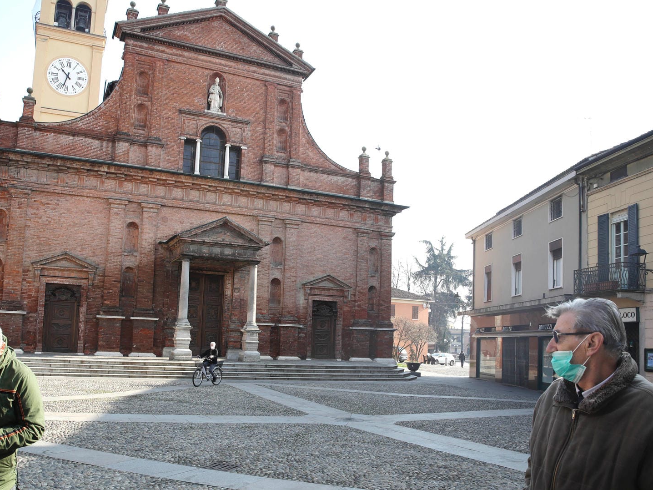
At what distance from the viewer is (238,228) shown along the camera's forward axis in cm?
2451

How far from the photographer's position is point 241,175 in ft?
88.4

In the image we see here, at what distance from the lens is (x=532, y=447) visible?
3.25 metres

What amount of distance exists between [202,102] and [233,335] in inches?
393

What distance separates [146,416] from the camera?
11581mm

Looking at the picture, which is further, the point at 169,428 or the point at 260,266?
the point at 260,266

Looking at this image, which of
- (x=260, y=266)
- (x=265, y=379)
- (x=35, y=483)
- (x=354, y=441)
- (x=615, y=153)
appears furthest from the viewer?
(x=260, y=266)

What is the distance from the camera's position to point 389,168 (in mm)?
29800

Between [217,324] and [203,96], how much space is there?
383 inches

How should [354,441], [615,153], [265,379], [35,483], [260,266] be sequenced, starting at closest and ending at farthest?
1. [35,483]
2. [354,441]
3. [615,153]
4. [265,379]
5. [260,266]

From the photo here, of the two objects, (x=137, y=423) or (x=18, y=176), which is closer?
(x=137, y=423)

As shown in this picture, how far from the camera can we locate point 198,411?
12609 mm

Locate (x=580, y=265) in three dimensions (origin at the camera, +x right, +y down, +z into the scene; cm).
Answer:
(792, 63, 1999)

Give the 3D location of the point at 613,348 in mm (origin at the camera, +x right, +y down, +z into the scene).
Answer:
(1325, 477, 2966)

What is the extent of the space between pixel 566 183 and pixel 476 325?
9991 mm

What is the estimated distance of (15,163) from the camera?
23.1 metres

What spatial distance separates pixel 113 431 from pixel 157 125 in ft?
59.2

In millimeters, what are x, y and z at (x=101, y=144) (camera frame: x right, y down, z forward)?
(-9067, -4024, 24889)

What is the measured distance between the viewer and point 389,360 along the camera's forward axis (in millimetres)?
27649

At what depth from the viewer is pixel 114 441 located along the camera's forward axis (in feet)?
29.3

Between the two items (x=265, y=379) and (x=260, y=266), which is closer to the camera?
(x=265, y=379)

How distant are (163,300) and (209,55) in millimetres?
10678

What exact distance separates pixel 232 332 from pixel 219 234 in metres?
4.15
